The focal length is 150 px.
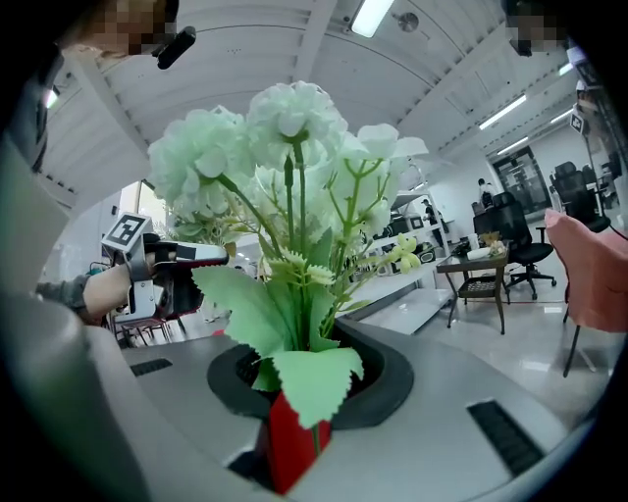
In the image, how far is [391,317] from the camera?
4.908 ft

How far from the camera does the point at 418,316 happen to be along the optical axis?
4.296 feet

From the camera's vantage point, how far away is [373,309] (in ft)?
5.804

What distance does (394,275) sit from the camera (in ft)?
4.937

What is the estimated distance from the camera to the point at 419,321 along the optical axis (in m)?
1.223

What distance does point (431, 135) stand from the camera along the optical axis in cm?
213.9

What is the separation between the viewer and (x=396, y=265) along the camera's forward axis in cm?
150.5

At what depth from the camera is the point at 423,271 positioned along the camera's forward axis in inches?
52.30
